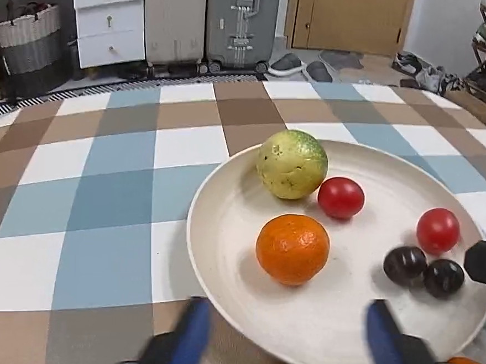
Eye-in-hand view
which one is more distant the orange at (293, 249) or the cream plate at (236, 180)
the cream plate
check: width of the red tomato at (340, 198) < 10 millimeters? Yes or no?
no
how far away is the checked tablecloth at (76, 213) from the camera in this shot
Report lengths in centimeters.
approx. 21.6 centimeters
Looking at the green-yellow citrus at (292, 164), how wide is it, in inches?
approx. 1.8 inches
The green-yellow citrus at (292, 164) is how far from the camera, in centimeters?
approx. 21.8 centimeters
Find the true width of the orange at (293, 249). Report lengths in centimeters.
approx. 4.0 centimeters
